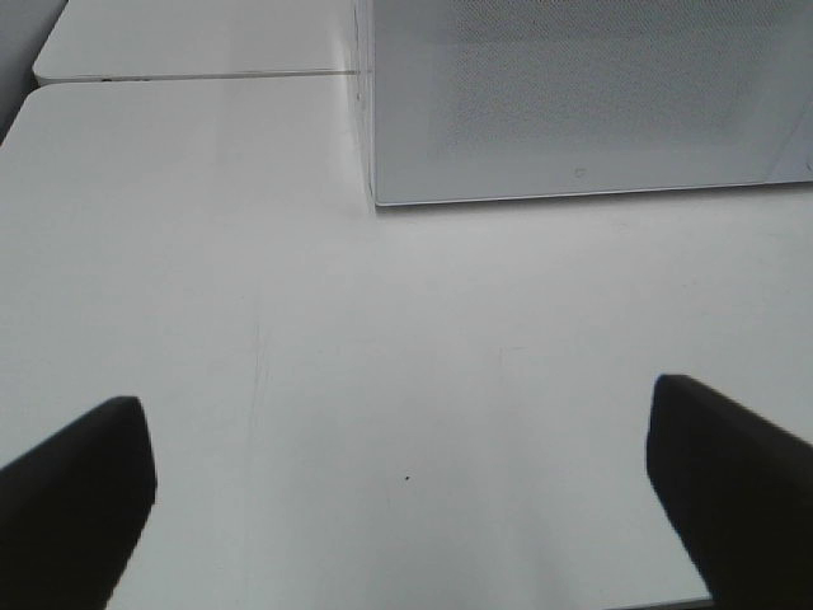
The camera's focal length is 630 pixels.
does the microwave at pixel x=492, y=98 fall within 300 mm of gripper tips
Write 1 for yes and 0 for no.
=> 0
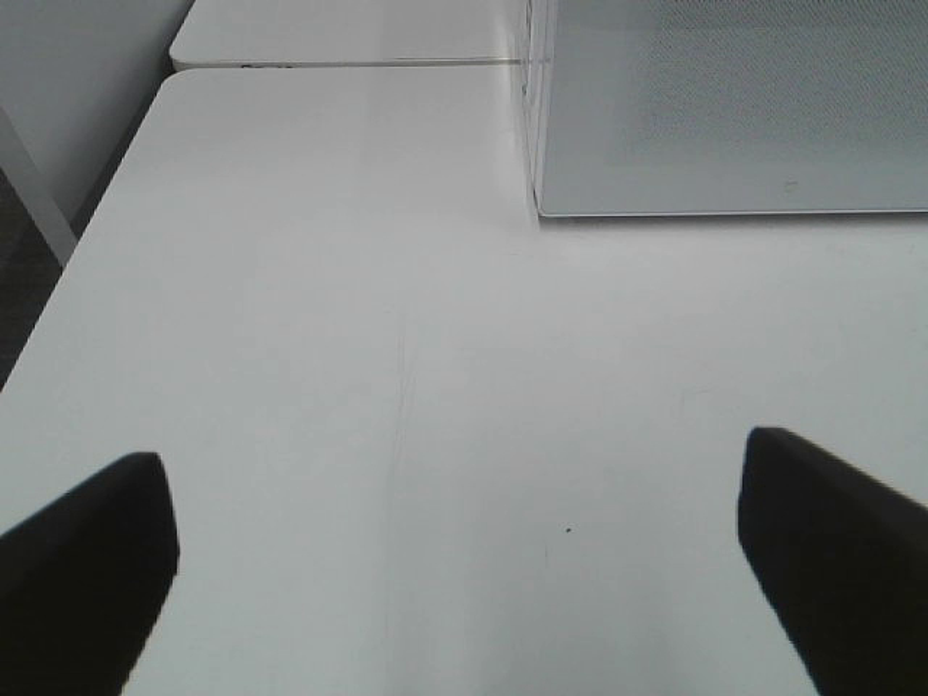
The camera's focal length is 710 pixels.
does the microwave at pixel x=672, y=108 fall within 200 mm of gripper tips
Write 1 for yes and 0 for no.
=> 0
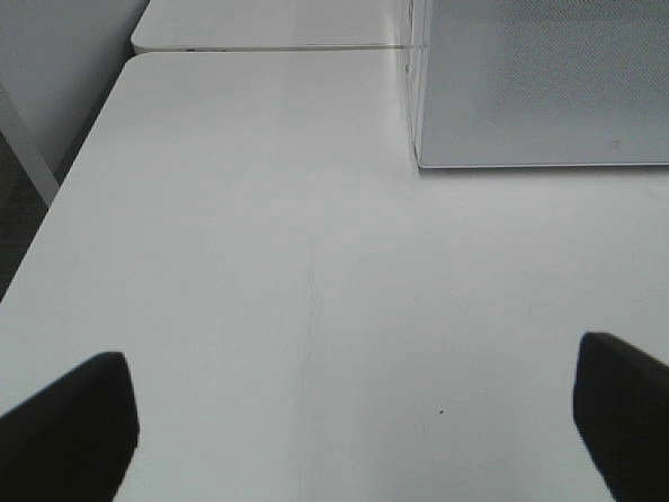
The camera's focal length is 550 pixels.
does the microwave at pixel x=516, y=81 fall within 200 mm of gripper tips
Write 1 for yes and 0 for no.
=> 0
